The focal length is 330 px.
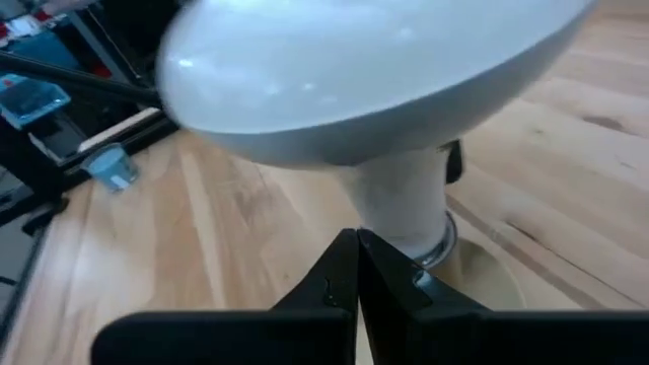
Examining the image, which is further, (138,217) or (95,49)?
(95,49)

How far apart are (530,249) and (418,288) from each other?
0.534 ft

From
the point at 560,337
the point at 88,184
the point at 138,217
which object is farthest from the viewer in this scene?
the point at 88,184

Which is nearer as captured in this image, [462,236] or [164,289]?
[462,236]

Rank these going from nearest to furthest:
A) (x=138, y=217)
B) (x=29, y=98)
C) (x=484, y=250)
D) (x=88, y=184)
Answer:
(x=484, y=250), (x=138, y=217), (x=88, y=184), (x=29, y=98)

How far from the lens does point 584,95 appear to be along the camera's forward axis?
27.2 centimetres

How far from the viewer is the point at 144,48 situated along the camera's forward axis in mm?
2522

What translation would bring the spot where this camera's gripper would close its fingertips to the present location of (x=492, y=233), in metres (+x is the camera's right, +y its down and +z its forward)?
(0.095, 0.013, 0.099)

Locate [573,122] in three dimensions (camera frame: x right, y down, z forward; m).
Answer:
(0.193, -0.049, 0.255)

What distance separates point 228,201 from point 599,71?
1.185 ft

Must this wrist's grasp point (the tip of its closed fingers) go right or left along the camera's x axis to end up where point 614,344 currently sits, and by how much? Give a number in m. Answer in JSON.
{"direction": "right", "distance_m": 0.021}

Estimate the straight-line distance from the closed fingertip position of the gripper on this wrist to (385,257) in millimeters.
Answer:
26

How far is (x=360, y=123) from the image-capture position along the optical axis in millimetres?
80

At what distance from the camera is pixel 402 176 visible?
0.361 feet

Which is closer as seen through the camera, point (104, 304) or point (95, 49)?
point (104, 304)

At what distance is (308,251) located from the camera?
0.813ft

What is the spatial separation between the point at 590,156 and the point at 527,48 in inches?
8.23

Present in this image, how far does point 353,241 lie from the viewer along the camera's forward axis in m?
0.10

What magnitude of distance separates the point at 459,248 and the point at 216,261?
0.19m

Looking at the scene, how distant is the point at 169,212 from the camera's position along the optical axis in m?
0.35

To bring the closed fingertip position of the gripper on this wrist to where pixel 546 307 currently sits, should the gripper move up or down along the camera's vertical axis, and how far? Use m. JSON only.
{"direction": "down", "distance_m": 0.045}

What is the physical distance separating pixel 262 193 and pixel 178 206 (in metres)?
0.10

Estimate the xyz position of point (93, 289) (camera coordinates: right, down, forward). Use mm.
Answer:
(-212, 96, 298)

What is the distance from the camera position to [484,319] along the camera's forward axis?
1.44 inches

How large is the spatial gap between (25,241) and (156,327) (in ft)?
1.70

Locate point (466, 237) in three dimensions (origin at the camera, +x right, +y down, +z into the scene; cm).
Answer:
(9.1, 3.5, 21.3)

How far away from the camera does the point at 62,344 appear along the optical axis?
0.26m
